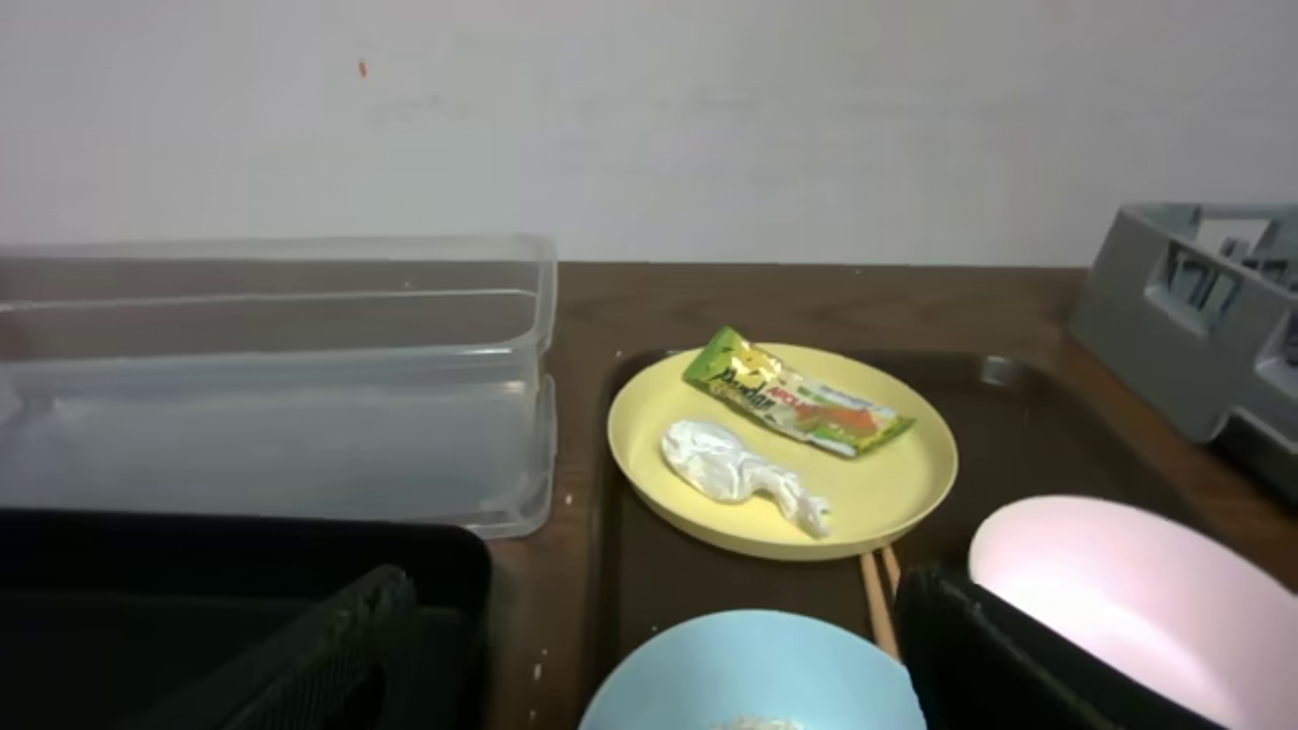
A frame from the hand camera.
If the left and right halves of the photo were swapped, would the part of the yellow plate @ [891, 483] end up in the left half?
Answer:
Yes.
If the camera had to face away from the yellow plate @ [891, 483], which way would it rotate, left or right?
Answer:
Left.
